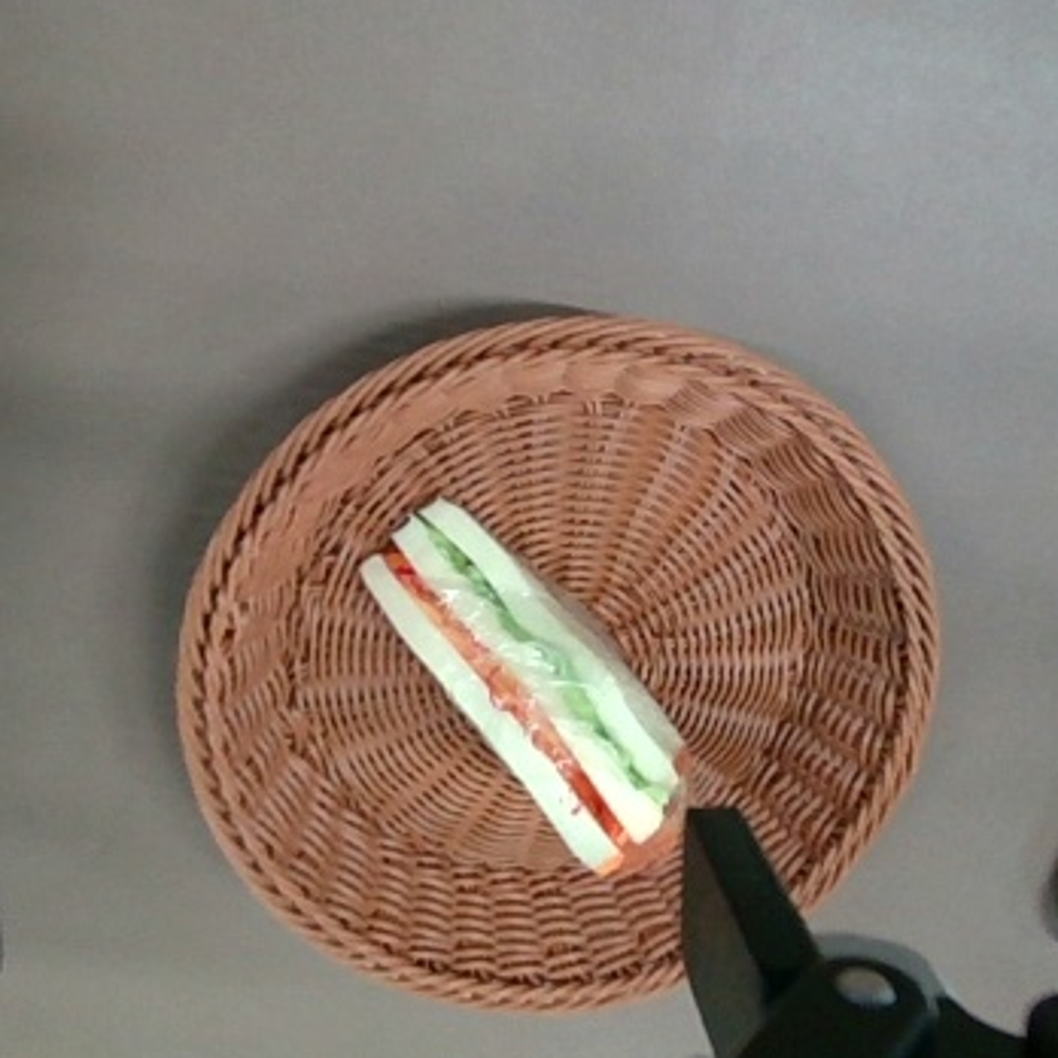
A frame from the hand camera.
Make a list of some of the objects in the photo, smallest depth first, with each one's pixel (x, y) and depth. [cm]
- sandwich: [539, 679], 40.8 cm
- brown wicker basket: [746, 548], 48.4 cm

